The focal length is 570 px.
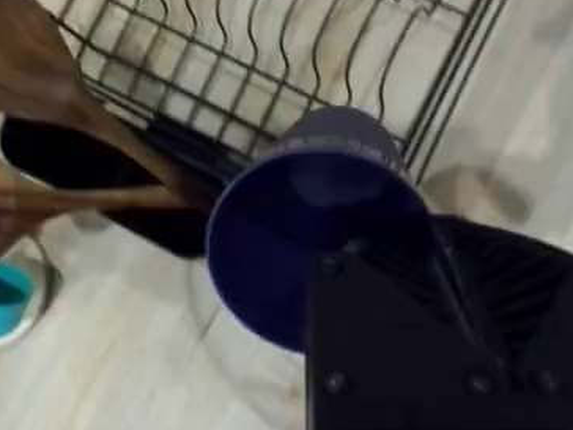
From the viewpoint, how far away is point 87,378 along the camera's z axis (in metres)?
0.465

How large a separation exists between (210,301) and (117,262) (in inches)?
3.28

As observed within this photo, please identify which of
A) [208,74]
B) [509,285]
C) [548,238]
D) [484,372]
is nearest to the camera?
[484,372]

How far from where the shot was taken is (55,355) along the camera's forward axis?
469mm

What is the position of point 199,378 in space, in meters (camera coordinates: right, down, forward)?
(-0.068, 0.128, 0.455)

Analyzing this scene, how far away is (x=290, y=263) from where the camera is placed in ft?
0.657

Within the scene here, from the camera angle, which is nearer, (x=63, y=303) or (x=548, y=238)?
(x=548, y=238)

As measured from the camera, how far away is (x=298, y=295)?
7.91 inches

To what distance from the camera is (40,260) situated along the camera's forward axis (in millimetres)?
467

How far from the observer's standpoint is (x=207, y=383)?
454mm

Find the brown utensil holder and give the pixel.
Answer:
(93, 180)

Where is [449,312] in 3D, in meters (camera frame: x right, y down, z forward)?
(0.042, 0.025, 0.148)

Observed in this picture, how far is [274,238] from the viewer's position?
198 millimetres

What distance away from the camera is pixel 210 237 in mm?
186

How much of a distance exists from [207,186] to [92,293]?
6.22 inches

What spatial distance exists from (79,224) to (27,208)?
0.587 ft

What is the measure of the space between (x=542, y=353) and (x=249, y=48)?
38.5 centimetres

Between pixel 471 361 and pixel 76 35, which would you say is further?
pixel 76 35
